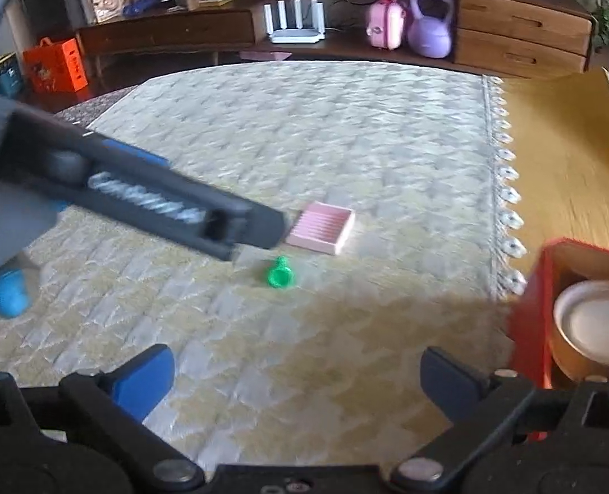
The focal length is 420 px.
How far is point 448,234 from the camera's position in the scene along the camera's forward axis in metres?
0.31

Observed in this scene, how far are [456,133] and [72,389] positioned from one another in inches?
16.98

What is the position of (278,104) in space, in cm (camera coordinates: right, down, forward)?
(-3.1, -17.4, 49.0)

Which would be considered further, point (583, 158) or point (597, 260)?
point (583, 158)

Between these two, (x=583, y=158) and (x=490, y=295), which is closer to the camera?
(x=490, y=295)

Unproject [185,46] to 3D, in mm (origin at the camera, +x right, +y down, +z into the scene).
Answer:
(-564, -956, 1777)

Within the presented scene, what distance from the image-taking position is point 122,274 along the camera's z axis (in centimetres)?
30.5

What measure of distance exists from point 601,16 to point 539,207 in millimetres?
1364

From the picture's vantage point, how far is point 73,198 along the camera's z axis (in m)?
0.11

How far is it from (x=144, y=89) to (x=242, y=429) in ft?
1.80

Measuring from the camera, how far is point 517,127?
430 mm

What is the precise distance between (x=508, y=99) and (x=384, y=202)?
29.1cm

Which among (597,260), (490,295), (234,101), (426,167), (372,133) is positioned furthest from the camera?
(234,101)

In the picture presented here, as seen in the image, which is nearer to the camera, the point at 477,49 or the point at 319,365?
the point at 319,365

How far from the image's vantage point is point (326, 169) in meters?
0.38

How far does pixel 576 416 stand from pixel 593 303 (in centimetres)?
19.1

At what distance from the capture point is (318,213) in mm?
335

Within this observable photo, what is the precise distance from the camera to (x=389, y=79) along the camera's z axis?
527 millimetres

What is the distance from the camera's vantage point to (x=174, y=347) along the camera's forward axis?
25.5cm

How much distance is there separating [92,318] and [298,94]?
0.37m

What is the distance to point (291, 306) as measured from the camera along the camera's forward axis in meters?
0.27

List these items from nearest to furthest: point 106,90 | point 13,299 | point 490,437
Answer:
point 490,437 → point 13,299 → point 106,90

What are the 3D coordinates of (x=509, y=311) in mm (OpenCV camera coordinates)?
(138, 43, 255)
